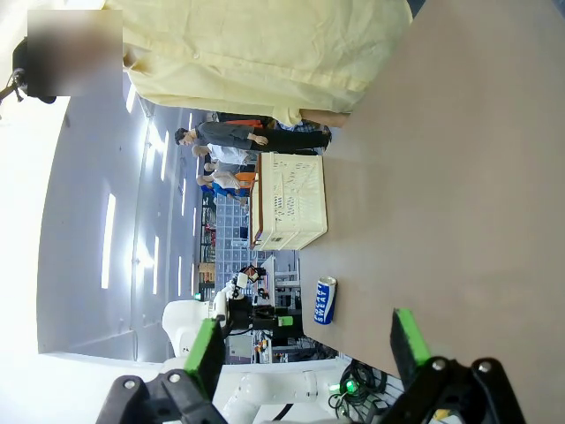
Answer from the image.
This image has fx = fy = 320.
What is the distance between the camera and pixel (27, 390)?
about 1.111m
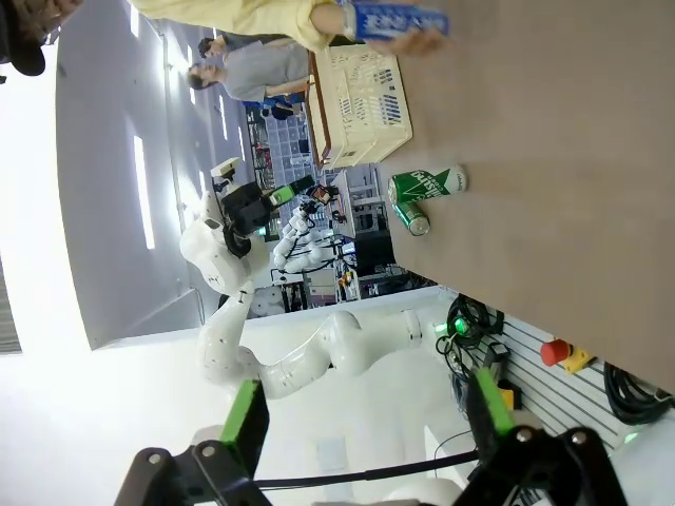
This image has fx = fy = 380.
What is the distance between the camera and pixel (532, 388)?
about 0.693m
